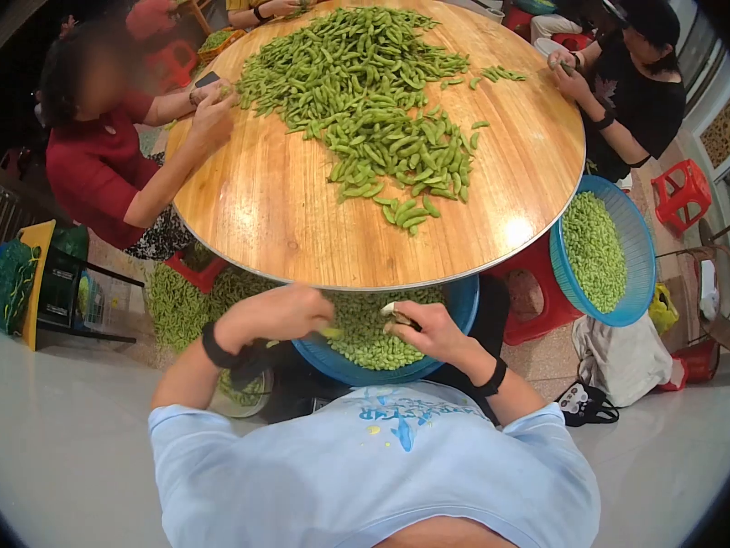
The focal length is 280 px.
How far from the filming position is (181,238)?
0.761 meters

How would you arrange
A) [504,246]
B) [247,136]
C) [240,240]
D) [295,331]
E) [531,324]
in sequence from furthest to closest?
[531,324] > [247,136] > [240,240] > [504,246] > [295,331]

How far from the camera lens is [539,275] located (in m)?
0.736

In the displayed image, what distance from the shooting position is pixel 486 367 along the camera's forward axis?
0.350m

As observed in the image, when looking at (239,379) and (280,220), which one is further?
(280,220)

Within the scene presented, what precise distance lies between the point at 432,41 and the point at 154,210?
2.747ft

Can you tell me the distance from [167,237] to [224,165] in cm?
41.4

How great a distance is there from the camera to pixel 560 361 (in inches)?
38.84

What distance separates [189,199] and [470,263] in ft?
1.855

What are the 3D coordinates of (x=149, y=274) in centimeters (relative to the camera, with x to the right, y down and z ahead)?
(-127.4, 1.6, 130.9)

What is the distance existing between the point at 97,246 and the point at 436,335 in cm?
246.3

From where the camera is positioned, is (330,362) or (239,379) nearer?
(239,379)

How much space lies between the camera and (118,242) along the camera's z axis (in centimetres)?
67.7

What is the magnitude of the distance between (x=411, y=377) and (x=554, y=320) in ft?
1.775

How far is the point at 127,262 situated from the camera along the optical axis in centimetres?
140.1

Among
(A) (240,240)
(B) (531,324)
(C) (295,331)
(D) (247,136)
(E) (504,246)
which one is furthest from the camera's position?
(B) (531,324)

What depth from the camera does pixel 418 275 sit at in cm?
42.3

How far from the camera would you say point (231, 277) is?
1.144 metres

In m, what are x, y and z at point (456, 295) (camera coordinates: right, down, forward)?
(0.211, 0.051, 0.620)

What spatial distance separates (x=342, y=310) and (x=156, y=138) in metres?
2.137

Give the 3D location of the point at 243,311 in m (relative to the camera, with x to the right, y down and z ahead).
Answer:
(-0.135, 0.042, 0.289)

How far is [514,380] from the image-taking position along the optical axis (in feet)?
1.142
